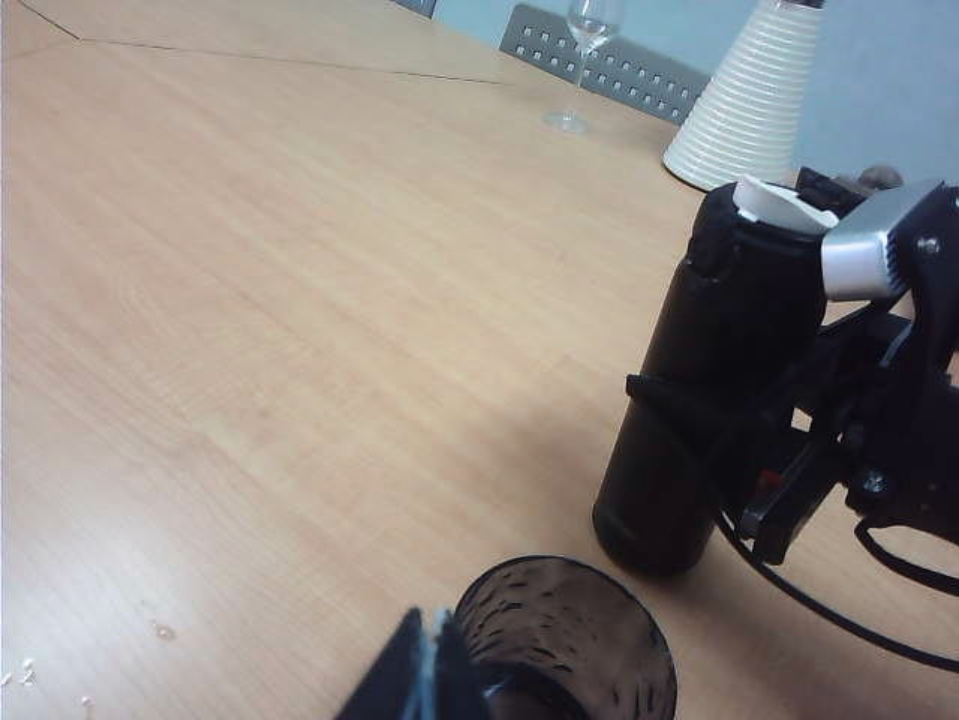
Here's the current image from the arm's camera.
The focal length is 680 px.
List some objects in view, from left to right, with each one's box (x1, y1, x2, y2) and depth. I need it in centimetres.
- dark transparent cup: [454, 556, 677, 720], 27.4 cm
- white ribbed cone: [662, 0, 823, 190], 84.4 cm

